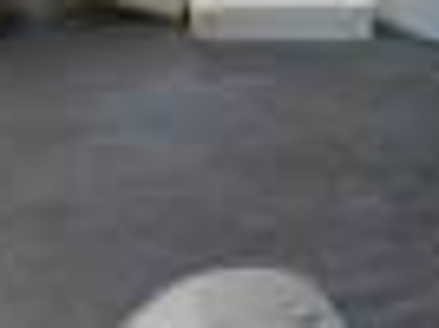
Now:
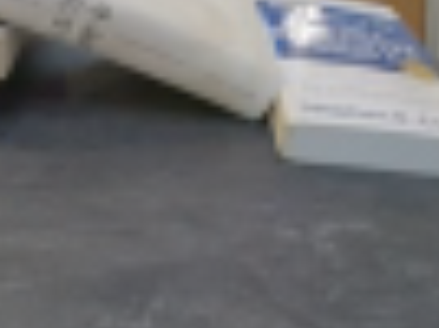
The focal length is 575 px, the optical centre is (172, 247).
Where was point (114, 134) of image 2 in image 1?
[67, 43]
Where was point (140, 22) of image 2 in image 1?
out of view
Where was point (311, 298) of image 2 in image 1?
[215, 127]
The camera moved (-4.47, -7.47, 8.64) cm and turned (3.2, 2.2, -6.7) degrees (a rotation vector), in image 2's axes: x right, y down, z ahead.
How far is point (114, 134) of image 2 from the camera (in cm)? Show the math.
In image 1: (67, 43)
Lens distortion: too large to triangulate
Estimated depth ≈ 33.6 cm
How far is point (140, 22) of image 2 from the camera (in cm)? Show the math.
In image 1: out of view, so can't triangulate
Estimated depth ≈ 30.5 cm
